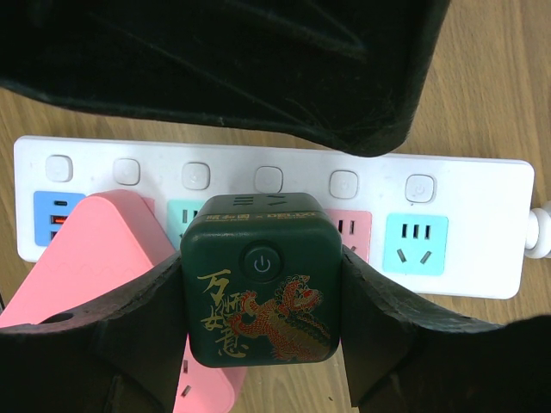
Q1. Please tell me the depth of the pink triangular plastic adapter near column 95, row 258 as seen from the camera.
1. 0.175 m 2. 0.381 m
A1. 1

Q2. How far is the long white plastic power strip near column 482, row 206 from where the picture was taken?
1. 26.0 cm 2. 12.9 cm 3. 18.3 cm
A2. 3

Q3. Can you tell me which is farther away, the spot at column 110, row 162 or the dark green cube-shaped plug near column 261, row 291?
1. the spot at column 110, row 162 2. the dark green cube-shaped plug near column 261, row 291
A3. 1

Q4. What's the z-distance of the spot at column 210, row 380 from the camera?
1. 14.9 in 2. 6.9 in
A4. 2

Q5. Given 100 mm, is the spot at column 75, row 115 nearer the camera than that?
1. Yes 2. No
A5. 2

